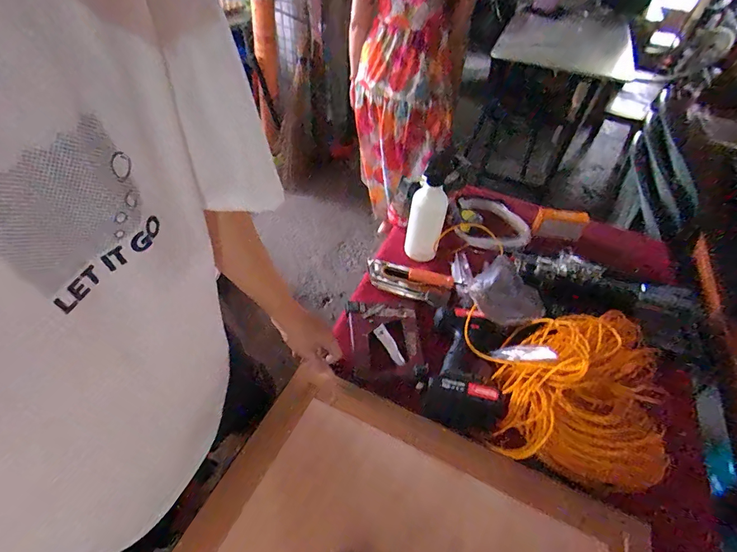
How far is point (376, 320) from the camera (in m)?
0.670
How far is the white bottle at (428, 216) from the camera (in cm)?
78.4
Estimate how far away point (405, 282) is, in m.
0.739
